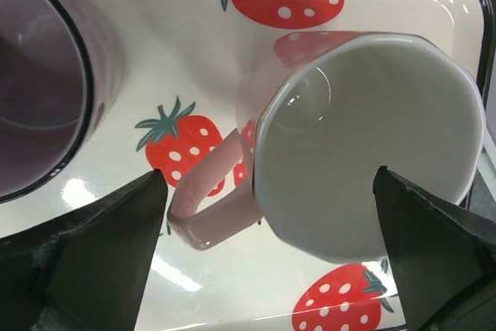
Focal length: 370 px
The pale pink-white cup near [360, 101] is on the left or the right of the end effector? right
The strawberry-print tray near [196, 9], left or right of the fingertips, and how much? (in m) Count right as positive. -0.041
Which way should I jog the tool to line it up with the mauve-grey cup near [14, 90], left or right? left
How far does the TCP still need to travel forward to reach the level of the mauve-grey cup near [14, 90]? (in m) 0.058
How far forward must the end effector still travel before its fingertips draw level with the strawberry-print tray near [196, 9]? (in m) 0.103
